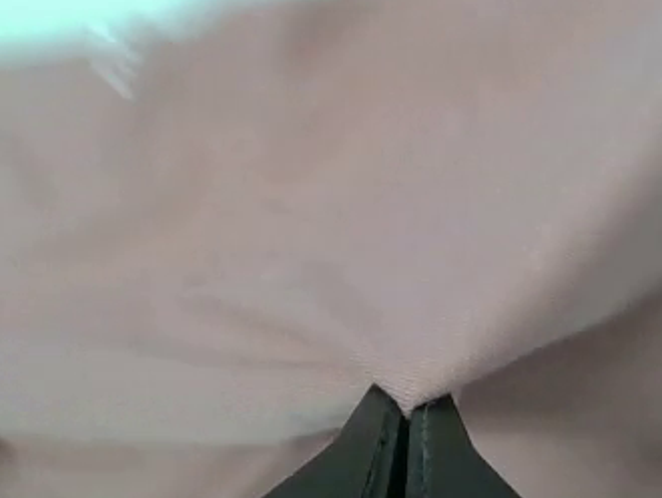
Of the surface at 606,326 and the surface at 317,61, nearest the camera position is the surface at 606,326.
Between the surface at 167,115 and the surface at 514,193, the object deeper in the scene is the surface at 167,115.
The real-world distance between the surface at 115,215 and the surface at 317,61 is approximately 109 millimetres.
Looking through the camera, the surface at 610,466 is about 232 millimetres away.
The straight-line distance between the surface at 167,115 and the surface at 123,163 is 29 millimetres.
